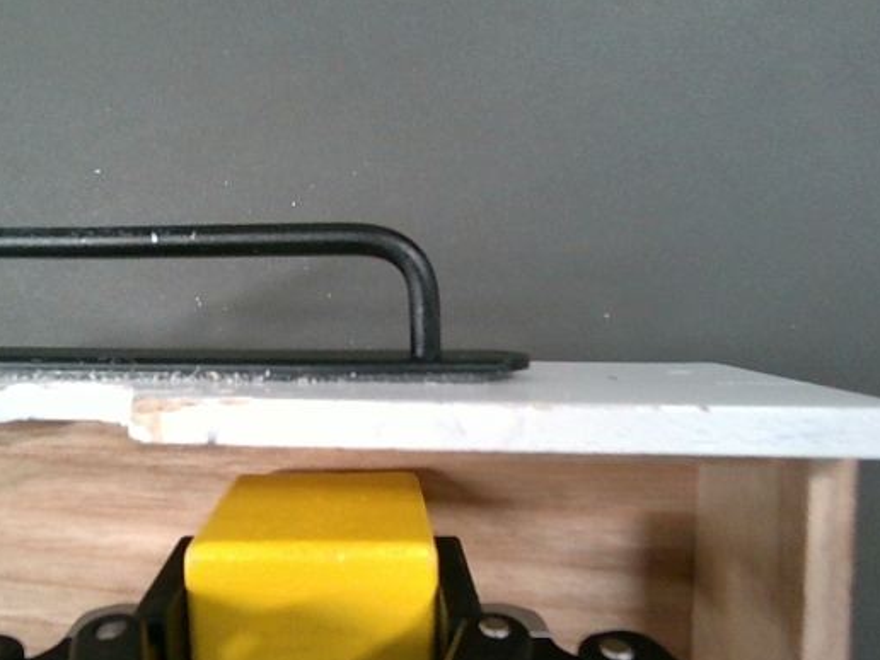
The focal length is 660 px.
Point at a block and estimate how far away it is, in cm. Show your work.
Position in the image: (312, 570)
Edges: (190, 613), (434, 613)
Apparent size = 434 - 190 = 244 px
Physical size ≈ 4.6 cm
Depth = focal length × physical size / apparent size = 660 × 4.6 / 244 = 12.4 cm
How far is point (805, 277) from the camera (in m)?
0.284
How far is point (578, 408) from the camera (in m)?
0.114
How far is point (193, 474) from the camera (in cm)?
18.5
